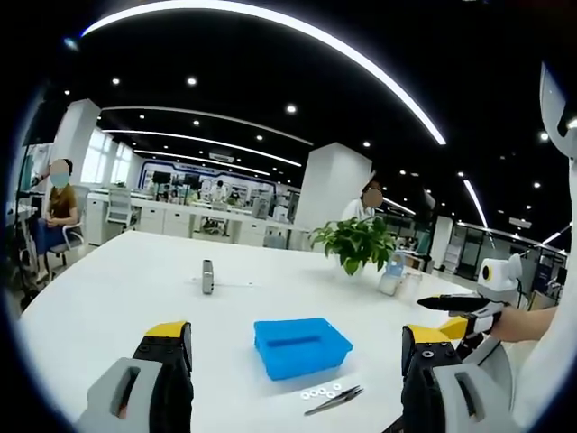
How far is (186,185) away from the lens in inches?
174.96

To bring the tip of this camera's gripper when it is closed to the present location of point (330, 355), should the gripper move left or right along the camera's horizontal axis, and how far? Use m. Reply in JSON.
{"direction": "right", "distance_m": 0.052}

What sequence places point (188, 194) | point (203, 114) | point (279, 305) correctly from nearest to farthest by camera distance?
1. point (279, 305)
2. point (203, 114)
3. point (188, 194)

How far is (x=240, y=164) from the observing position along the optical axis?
17.107ft

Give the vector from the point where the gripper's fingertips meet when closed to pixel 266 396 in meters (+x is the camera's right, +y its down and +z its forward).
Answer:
(-0.054, 0.190, 0.094)

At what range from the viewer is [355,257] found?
2.536 feet

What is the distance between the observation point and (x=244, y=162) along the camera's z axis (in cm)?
526.7

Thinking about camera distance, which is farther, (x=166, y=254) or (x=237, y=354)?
(x=166, y=254)

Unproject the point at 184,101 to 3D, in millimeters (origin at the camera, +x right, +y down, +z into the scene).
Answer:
(-2043, -2350, 2298)

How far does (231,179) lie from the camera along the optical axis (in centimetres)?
528.1

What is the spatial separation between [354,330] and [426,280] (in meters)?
1.024

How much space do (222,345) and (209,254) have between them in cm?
59.1

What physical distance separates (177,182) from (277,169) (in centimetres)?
303.7

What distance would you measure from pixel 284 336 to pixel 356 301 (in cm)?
38.4

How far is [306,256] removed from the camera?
1.221 metres

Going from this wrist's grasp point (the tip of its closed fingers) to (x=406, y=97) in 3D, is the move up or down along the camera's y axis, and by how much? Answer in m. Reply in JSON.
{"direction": "up", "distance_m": 1.385}

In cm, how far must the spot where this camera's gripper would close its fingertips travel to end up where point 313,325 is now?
31.5

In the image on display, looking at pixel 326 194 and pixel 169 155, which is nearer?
pixel 326 194

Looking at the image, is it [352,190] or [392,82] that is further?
[352,190]

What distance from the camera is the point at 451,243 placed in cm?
459.8

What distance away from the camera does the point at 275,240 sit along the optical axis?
357.0 centimetres

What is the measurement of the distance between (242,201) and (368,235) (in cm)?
513.1

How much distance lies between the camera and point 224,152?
16.308ft

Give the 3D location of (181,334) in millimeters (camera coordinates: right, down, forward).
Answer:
(-66, 56, 81)

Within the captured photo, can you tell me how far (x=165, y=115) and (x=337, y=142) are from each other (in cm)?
369.7

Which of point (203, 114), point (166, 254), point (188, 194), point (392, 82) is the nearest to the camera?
point (166, 254)

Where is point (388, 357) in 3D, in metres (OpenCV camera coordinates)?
(0.207, 0.289, 0.340)
